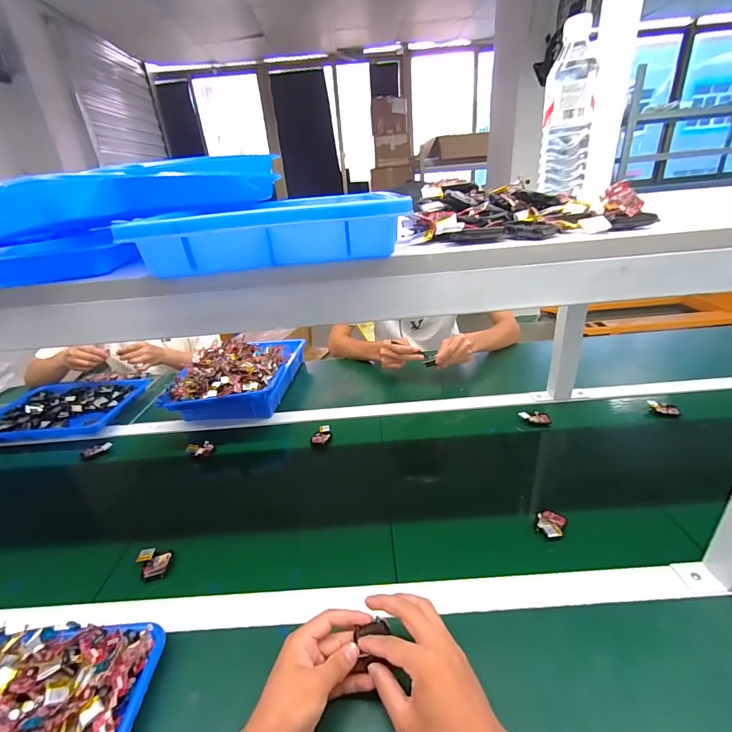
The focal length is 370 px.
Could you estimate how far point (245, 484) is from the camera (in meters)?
0.88

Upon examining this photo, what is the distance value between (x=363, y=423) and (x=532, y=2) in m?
2.37

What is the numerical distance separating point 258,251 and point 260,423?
63.5 cm

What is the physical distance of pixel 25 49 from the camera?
6.129 ft

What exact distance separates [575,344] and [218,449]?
787mm

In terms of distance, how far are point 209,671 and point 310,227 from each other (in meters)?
0.47

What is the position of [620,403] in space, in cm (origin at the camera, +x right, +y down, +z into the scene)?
(54.9, 8.0, 80.8)

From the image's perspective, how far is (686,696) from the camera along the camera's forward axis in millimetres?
361

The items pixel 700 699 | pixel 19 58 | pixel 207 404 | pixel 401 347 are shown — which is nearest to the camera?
pixel 700 699

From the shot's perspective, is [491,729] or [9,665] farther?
[9,665]

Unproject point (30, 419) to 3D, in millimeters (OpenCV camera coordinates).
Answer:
(-752, 119, 840)

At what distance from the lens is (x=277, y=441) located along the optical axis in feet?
2.90

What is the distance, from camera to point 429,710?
0.31 meters

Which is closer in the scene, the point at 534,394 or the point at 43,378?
the point at 534,394

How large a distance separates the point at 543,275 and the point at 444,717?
37.6cm

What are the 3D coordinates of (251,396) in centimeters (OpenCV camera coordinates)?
(-23.7, 6.4, 77.3)

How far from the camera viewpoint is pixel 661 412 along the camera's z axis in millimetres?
748

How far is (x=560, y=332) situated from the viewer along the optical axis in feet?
2.50

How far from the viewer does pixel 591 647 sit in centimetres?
41.1

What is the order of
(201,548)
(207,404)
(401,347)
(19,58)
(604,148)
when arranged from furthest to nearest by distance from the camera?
1. (19,58)
2. (401,347)
3. (207,404)
4. (604,148)
5. (201,548)

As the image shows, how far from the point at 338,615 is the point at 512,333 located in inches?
33.84

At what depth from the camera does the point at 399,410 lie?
0.85m

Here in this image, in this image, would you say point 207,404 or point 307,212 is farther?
point 207,404
